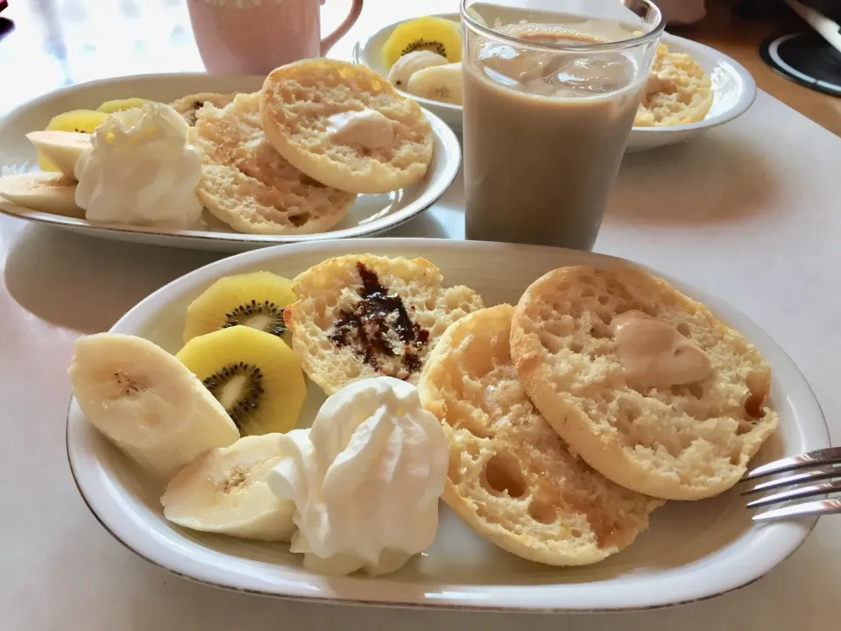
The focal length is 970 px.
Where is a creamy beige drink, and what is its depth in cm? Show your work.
Pixel: (545, 131)
Edge pixels: (520, 242), (568, 28)
Size in pixels = √((568 − 520)² + (242 − 28)²) = 219 px
Real size ≈ 8.6 cm
Distance = focal length × real size ÷ size in pixels = 970 × 8.6 ÷ 219 = 38.1 cm
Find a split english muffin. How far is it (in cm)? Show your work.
Pixel: (642, 381)
Edge pixels: (524, 294), (750, 457)
Size in pixels = √((750 − 524)² + (457 − 294)²) = 279 px
Real size ≈ 9.5 cm
Distance = focal length × real size ÷ size in pixels = 970 × 9.5 ÷ 279 = 33.0 cm
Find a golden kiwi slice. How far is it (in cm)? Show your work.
Pixel: (249, 377)
Edge pixels: (198, 336), (298, 414)
Size in pixels = √((298 − 198)² + (414 − 336)²) = 127 px
Real size ≈ 4.4 cm
Distance = focal length × real size ÷ size in pixels = 970 × 4.4 ÷ 127 = 33.6 cm
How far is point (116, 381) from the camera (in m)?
0.306
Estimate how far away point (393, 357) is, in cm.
35.4
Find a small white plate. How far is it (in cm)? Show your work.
Pixel: (455, 554)
Edge pixels: (67, 438), (813, 522)
Size in pixels = √((813 − 67)² + (522 − 438)²) = 751 px
Real size ≈ 22.9 cm
Distance = focal length × real size ÷ size in pixels = 970 × 22.9 ÷ 751 = 29.6 cm
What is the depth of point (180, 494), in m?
0.301
